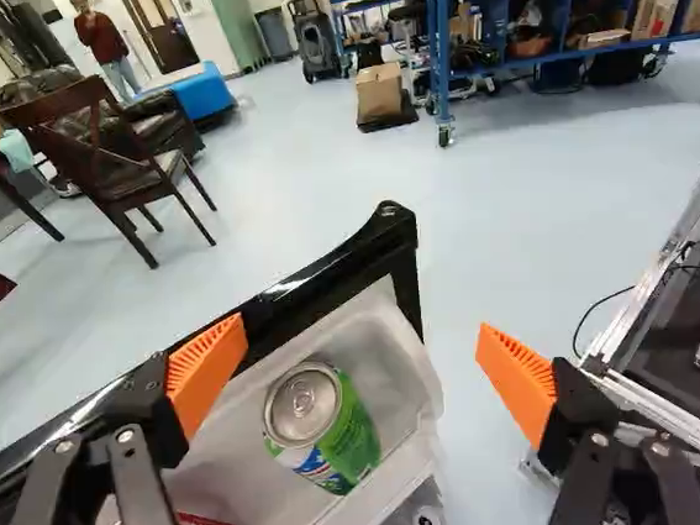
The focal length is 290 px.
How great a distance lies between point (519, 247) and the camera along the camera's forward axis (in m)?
1.213

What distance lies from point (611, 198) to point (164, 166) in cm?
225.3

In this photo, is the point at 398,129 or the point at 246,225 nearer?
the point at 246,225

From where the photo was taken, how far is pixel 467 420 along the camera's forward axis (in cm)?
80.6

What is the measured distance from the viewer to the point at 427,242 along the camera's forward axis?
1371mm

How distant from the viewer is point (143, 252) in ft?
5.646

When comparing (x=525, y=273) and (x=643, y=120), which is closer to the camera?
(x=525, y=273)

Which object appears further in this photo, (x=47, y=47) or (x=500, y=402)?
(x=47, y=47)

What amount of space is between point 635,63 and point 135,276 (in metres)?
3.723

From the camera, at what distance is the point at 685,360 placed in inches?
13.45

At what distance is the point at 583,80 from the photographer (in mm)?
2210

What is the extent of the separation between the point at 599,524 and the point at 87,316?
208.1 cm

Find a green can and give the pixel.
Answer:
(354,439)

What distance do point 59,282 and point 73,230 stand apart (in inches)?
30.41

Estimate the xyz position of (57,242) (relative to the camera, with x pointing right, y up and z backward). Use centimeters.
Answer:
(-225.4, 15.3, -234.9)

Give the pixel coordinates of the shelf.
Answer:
(425,382)

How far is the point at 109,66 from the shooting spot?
177.90 inches

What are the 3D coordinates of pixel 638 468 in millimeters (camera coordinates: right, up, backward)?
(99, -71, -92)

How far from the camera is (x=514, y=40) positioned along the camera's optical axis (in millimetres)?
1739
